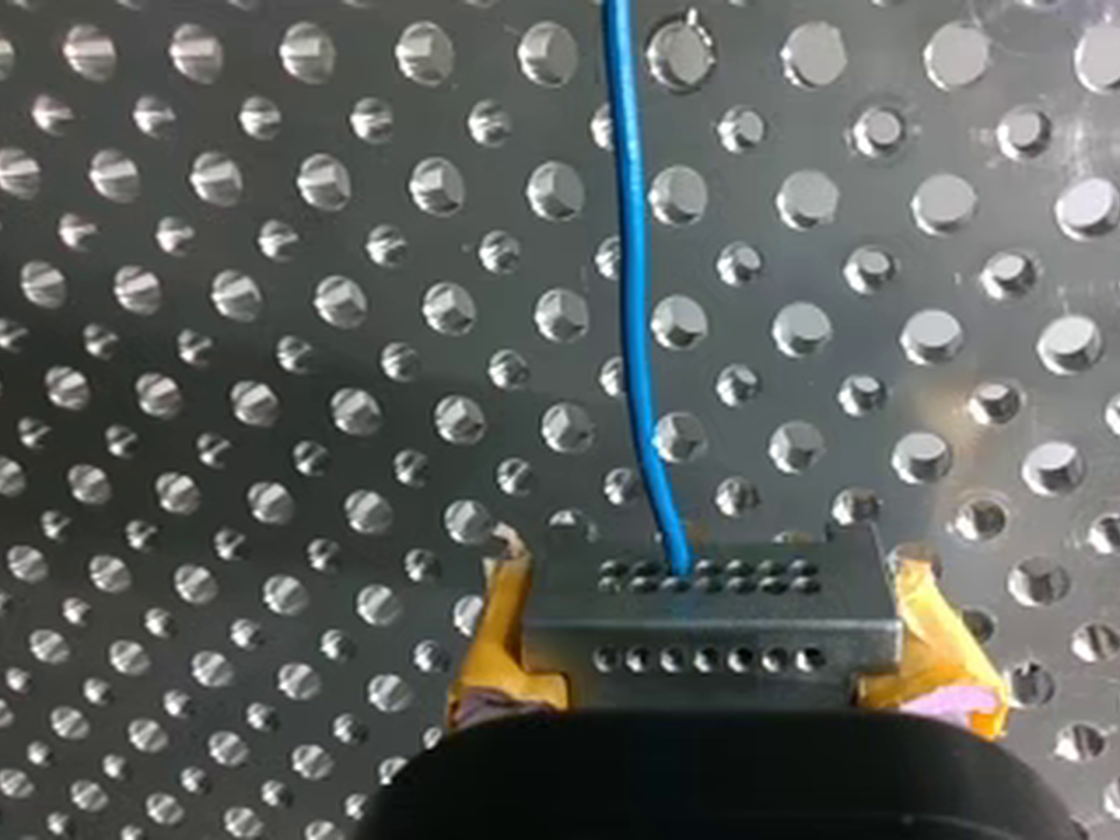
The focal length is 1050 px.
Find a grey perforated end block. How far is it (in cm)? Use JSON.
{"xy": [754, 635], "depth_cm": 11.1}
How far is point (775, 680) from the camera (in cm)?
11.3
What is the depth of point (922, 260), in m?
0.158
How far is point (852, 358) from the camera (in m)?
0.166
